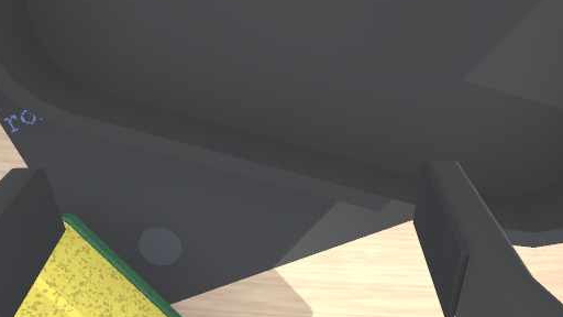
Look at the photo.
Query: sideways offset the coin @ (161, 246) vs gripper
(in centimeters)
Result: I'd say 4.4 cm left.
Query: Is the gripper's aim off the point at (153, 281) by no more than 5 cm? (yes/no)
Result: No
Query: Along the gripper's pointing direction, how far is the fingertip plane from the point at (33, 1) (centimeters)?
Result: The point at (33, 1) is 9.5 cm ahead.
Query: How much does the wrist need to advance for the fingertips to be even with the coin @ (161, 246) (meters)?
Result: About 0.075 m along the axis.
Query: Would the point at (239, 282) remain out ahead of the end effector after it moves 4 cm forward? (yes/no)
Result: Yes
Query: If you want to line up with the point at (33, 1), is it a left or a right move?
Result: Looks like left.
